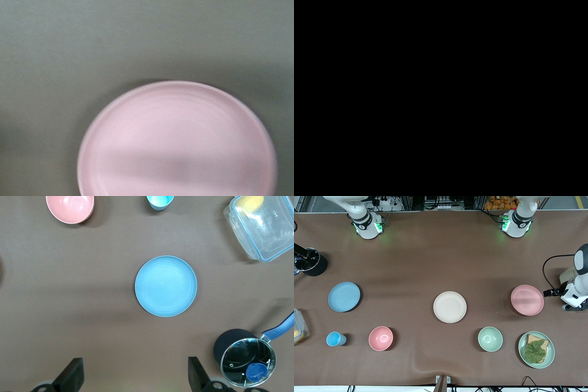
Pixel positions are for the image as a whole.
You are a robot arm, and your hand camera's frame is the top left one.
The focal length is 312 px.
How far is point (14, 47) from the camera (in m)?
0.314
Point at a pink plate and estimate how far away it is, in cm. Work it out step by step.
Position in the image: (177, 168)
Edge pixels: (77, 171), (276, 171)
Span in pixels = 276 - 77 = 199 px
Physical span: about 20.9 cm
Depth = focal length * physical span / span in pixels = 312 * 20.9 / 199 = 32.8 cm
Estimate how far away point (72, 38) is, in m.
0.307
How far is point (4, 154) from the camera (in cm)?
34.8
